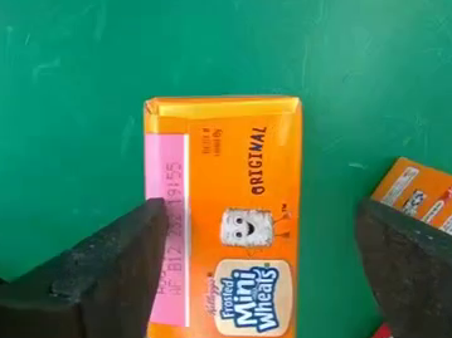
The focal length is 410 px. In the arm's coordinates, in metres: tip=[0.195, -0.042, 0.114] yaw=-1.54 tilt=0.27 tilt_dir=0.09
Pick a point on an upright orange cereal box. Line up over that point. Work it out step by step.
Upright orange cereal box: at (224, 230)
Spot straight below the gripper: (262, 215)
Offset right in the picture ≈ -0.010 m
Offset up in the picture ≈ -0.005 m
Picture right, in the arm's axes = (cos(yaw), sin(yaw)) = (cos(-1.54), sin(-1.54)) = (0.031, -1.000)
Picture up, in the arm's axes = (-sin(yaw), cos(yaw)) = (1.000, 0.031)
Move = offset right * picture right + offset up * picture up = -0.010 * (0.031, -1.000) + (-0.005) * (1.000, 0.031) = (-0.005, 0.010) m
New position = tip + move = (0.195, -0.042) + (-0.005, 0.010) = (0.190, -0.032) m
Distance to move = sqrt((-0.005)^2 + 0.010^2) = 0.011 m
Lined up to begin with (within 0.02 m)? 0.011 < 0.02, so yes
